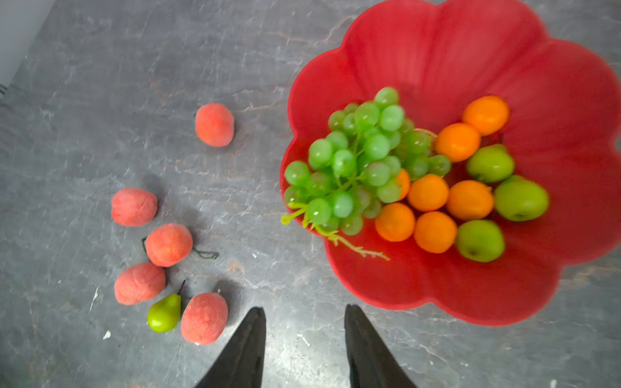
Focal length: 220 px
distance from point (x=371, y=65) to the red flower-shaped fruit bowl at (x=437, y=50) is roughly 6 cm
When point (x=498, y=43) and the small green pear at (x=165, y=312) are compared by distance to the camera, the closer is point (x=498, y=43).
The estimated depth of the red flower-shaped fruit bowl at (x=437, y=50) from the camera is 21 cm.
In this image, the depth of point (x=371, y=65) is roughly 22 cm.
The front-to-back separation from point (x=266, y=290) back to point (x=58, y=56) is 11 cm.
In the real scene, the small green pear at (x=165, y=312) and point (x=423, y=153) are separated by 29 cm, point to point.
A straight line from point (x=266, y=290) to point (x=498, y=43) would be 30 cm long.
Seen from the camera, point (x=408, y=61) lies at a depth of 22 cm.
